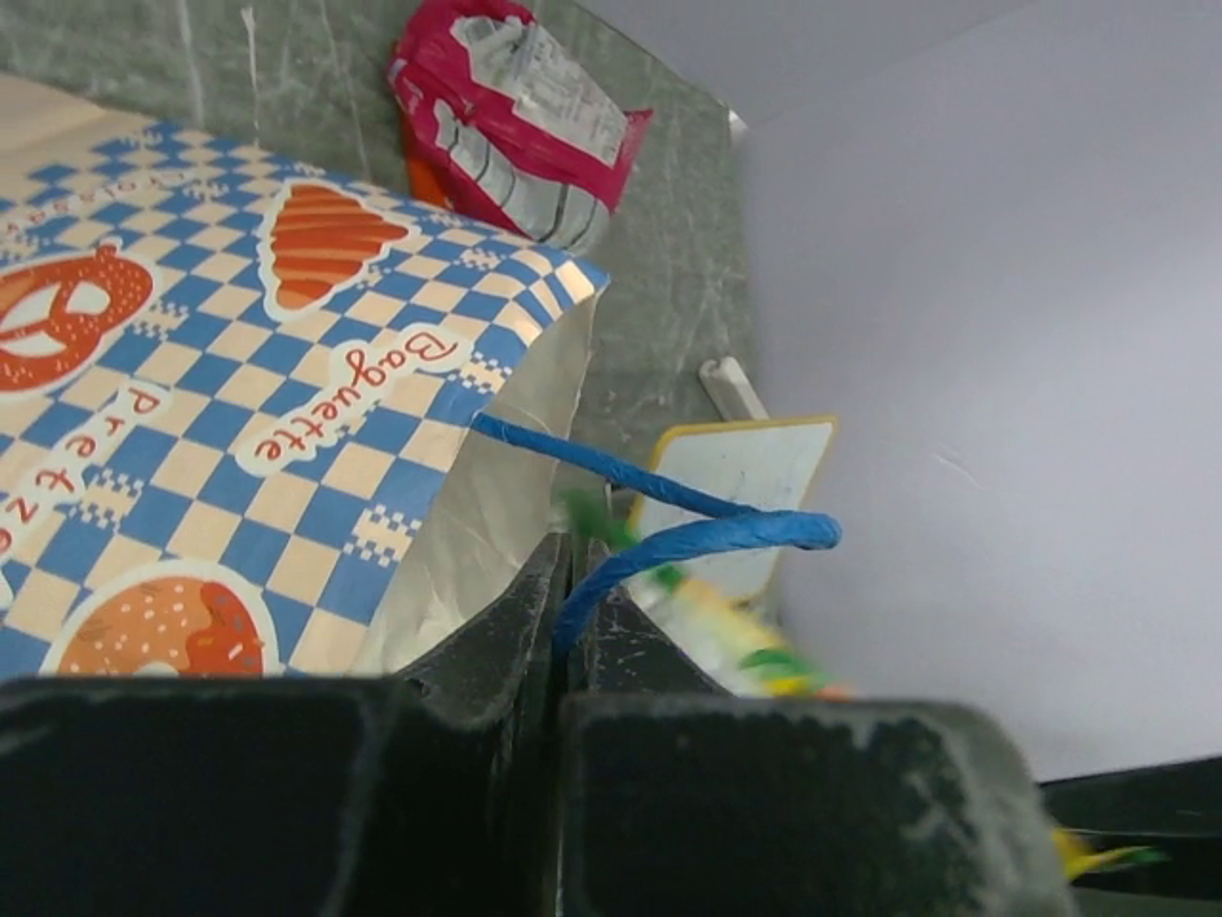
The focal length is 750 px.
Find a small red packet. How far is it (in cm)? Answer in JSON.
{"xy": [527, 148], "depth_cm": 55.9}
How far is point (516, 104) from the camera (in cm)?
55.1
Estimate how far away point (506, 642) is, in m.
0.092
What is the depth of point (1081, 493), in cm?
73.0
